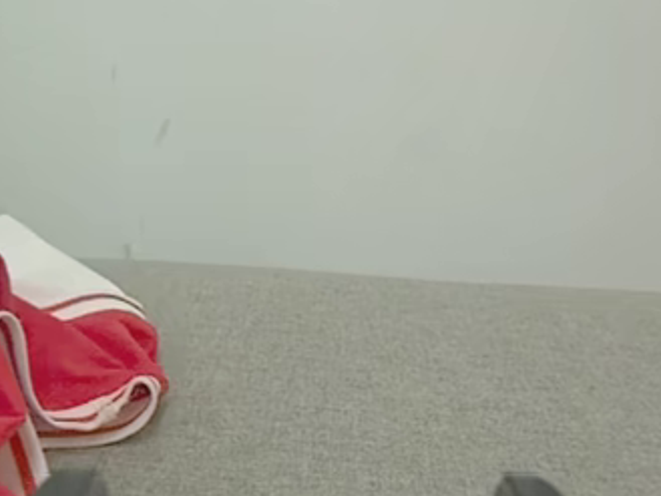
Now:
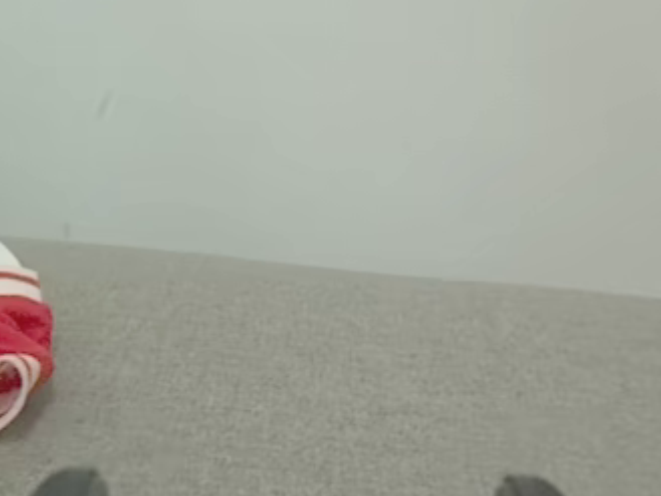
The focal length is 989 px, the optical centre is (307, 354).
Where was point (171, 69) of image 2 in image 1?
[228, 92]
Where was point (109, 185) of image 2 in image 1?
[170, 206]
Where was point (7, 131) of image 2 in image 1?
[72, 158]
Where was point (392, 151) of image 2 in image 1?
[443, 163]
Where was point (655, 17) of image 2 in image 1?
out of view
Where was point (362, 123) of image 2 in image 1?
[414, 137]
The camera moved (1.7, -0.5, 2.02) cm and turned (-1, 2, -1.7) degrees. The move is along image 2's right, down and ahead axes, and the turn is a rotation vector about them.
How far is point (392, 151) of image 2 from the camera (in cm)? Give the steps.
Match in image 1: (443, 163)
Lens distortion: small
Corrected for the turn = (443, 163) rotated by (1, -2, 1.7) degrees = (414, 150)
Disparity in x = 414 − 392 = 22 px
Pixels from centre = 414 − 307 = 107 px
Depth = (focal length × move right − pixels from centre × move ahead) / disparity = (989 × 1.7 − 107 × 2.02) / 22 = (1681.3 − 216.14) / 22 = 1465.16 / 22 = 66.6 cm
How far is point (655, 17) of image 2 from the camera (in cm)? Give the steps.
Match in image 1: out of view, so can't triangulate
Depth by eye ≈ 62.6 cm
